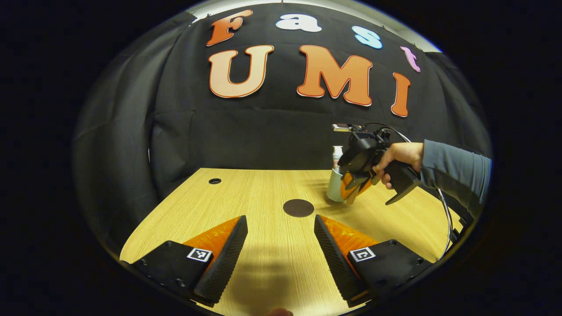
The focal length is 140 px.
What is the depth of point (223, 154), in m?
0.665
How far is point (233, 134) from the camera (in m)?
0.628
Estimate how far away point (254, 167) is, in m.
0.700
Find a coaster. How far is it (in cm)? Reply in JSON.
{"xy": [297, 207], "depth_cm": 42.5}
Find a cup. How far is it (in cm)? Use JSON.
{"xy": [334, 188], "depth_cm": 41.6}
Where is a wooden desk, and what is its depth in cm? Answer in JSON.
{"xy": [245, 197], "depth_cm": 46.7}
